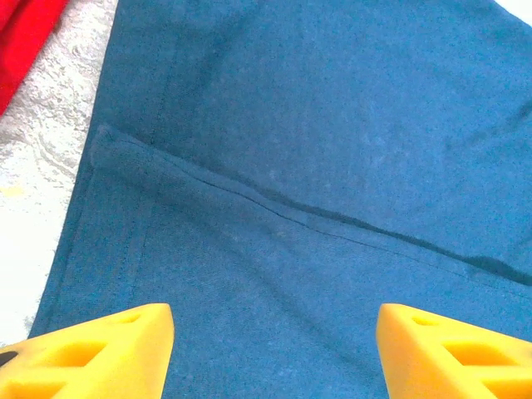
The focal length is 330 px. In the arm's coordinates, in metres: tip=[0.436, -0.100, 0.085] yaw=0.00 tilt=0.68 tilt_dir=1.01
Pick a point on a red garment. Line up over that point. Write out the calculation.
Red garment: at (28, 21)
Where the gripper would land: (219, 289)
Error right in the image: about -0.078 m
Error up in the image: about 0.105 m
Image right, in the arm's axes = (cos(yaw), sin(yaw)) = (cos(0.00), sin(0.00)) = (1.000, 0.000)
Image up, in the arm's axes = (-sin(yaw), cos(yaw)) = (0.000, 1.000)
Move = error right * image right + error up * image up = -0.078 * (1.000, 0.000) + 0.105 * (0.000, 1.000) = (-0.078, 0.105) m
New position = tip + move = (0.436, -0.100) + (-0.078, 0.105) = (0.358, 0.005) m
Length of the move = sqrt((-0.078)^2 + 0.105^2) = 0.131 m
Lined up already (within 0.02 m)? 0.131 >= 0.02, so no
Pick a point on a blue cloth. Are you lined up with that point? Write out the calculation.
Blue cloth: at (300, 165)
Where the gripper would land: (219, 289)
Error right in the image: about 0.043 m
Error up in the image: about 0.062 m
Image right, in the arm's axes = (cos(yaw), sin(yaw)) = (cos(0.00), sin(0.00)) = (1.000, 0.000)
Image up, in the arm's axes = (-sin(yaw), cos(yaw)) = (0.000, 1.000)
Move = error right * image right + error up * image up = 0.043 * (1.000, 0.000) + 0.062 * (0.000, 1.000) = (0.043, 0.062) m
New position = tip + move = (0.436, -0.100) + (0.043, 0.062) = (0.479, -0.038) m
Length of the move = sqrt(0.043^2 + 0.062^2) = 0.075 m
Lined up (within 0.02 m)? 0.075 >= 0.02, so no
